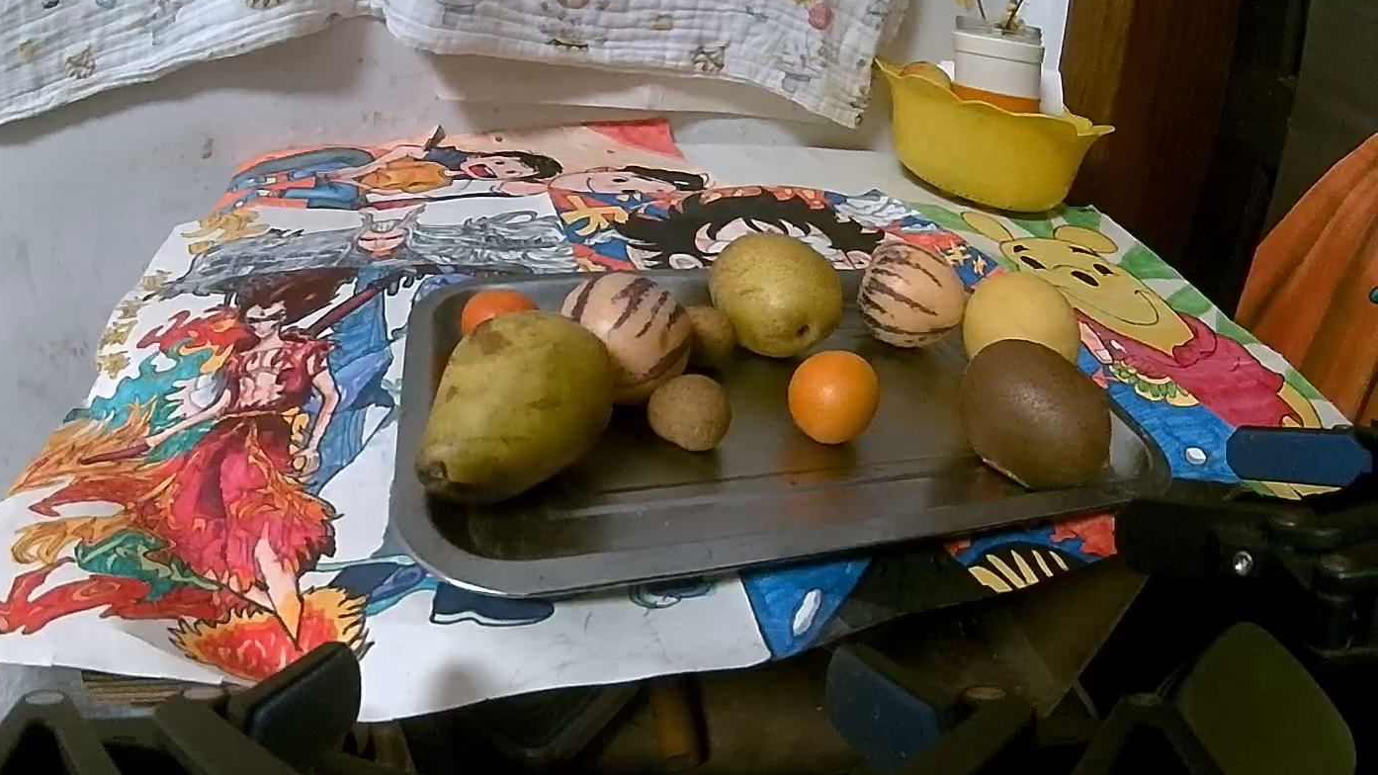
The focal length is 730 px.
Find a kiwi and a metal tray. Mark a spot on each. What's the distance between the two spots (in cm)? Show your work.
Kiwi: pixel (688, 413), depth ≈ 25.1 cm
Metal tray: pixel (645, 511), depth ≈ 24.1 cm
Offset across the image ≈ 3.7 cm
Depth offset = 25.1 - 24.1 = 1.0 cm
Total distance = √(offset across the image² + depth offset²) = √(3.7² + 1.0²) = 3.8 cm
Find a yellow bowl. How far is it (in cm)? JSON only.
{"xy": [985, 154], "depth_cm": 49.1}
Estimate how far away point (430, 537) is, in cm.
20.3
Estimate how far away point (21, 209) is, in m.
0.499
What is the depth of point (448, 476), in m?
0.208
